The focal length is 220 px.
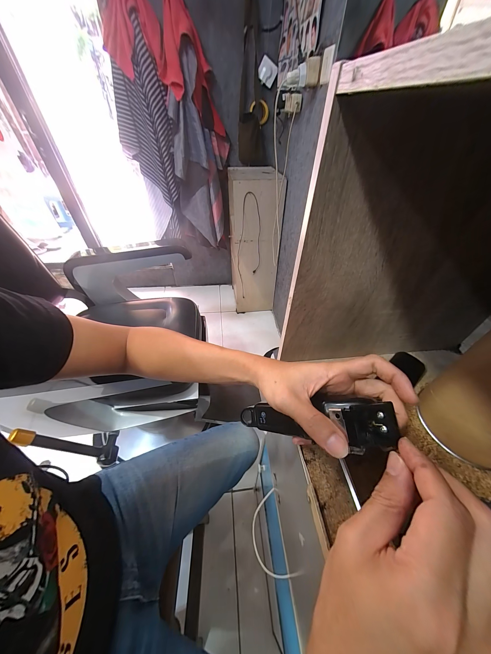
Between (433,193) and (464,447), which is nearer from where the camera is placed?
(433,193)

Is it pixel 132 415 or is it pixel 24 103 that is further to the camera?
pixel 24 103

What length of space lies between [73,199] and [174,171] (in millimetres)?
748

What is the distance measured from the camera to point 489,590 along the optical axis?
10.6cm

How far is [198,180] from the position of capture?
1.29 metres

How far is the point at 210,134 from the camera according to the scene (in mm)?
1200

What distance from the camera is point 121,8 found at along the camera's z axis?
0.90 metres

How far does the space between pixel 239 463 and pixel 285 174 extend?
1331mm

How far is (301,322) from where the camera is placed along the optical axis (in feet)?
0.92

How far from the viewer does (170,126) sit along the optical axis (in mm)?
1156

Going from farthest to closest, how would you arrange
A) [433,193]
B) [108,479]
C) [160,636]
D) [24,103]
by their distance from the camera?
1. [24,103]
2. [108,479]
3. [160,636]
4. [433,193]

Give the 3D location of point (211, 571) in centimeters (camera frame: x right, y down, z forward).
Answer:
(-12.4, 88.5, 79.3)

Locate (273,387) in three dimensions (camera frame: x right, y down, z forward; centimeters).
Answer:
(3.1, 6.7, 24.0)

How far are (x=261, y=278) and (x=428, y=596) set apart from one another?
152.5 cm

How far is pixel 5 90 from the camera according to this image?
105.7 cm

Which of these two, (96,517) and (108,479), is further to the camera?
(108,479)

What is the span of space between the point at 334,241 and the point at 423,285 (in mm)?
138

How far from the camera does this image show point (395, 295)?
0.26 metres

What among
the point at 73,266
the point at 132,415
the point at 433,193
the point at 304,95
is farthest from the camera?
the point at 304,95

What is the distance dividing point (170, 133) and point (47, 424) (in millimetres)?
1432

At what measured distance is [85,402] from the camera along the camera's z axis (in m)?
0.61

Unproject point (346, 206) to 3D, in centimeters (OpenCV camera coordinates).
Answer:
(8.5, -10.2, 18.6)

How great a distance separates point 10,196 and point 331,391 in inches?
89.01
